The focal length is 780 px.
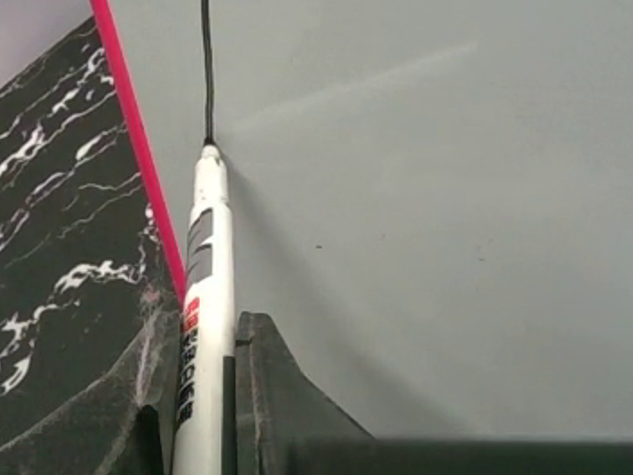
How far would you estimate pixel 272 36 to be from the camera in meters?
0.174

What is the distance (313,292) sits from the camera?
0.697 feet

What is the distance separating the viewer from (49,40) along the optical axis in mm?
706

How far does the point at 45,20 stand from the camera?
709 millimetres

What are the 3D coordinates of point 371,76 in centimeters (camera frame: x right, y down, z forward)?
(1.1, -3.4, 16.7)

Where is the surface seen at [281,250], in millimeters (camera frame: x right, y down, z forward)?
(-10, 4, 210)

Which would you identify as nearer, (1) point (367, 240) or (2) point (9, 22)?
(1) point (367, 240)

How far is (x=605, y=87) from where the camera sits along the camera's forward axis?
0.144m

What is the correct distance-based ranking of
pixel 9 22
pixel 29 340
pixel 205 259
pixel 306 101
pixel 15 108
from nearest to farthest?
pixel 205 259, pixel 306 101, pixel 29 340, pixel 15 108, pixel 9 22

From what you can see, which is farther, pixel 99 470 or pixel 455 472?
pixel 99 470

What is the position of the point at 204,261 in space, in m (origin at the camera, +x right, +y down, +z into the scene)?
(-0.023, 0.005, 0.156)

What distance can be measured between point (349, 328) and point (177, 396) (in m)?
0.112

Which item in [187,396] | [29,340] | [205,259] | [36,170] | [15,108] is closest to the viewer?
[187,396]

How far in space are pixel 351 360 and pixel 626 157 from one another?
98 mm

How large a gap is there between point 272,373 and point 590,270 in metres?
0.087

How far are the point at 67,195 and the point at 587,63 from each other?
0.485 metres

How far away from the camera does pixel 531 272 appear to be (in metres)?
0.173

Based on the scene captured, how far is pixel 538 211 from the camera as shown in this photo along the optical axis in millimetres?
165

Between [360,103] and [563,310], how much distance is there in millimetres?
63

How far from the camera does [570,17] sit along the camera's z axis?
141 millimetres

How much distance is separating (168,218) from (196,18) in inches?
2.68

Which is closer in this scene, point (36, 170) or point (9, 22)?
point (36, 170)

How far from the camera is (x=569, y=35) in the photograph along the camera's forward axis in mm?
142
